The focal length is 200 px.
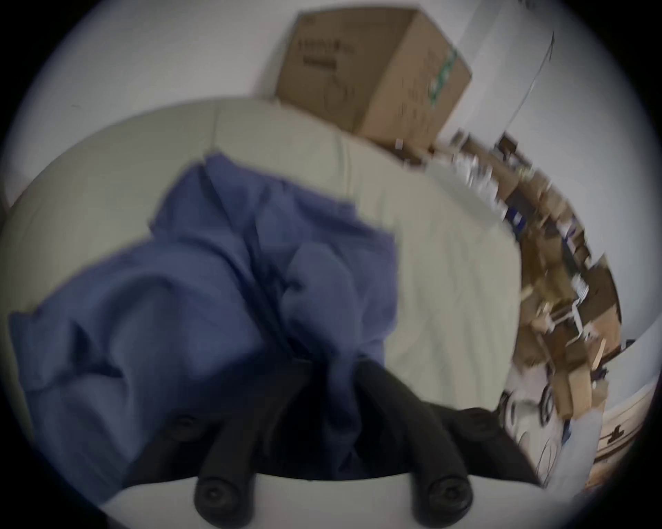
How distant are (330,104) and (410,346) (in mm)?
680

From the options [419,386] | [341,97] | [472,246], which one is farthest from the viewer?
[341,97]

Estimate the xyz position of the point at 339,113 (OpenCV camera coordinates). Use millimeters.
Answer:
(24, -469, 485)

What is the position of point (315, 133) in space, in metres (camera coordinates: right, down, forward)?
(-0.037, -0.315, 0.399)

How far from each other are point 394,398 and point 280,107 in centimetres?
74.8

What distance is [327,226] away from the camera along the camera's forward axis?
0.581 feet

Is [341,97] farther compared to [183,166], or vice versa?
[341,97]

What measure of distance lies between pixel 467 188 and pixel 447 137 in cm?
198.1

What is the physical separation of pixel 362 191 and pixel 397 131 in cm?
47.7

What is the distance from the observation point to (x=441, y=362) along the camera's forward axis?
0.16 meters

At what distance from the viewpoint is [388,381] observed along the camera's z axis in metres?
0.07

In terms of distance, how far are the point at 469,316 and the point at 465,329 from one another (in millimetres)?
24

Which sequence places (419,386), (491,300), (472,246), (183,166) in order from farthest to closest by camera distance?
(472,246), (491,300), (183,166), (419,386)

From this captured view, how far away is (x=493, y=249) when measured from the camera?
0.36 m

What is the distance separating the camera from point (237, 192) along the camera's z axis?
6.32 inches

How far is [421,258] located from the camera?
0.23m

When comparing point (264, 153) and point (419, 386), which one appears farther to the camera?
point (264, 153)

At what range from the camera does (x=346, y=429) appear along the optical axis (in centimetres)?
7.4

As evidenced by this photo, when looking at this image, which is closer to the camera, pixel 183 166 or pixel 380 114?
pixel 183 166

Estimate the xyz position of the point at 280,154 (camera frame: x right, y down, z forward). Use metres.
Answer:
(-0.083, -0.183, 0.283)

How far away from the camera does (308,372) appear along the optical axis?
0.08 metres

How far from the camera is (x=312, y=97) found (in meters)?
0.53

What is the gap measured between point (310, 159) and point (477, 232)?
39.2 cm
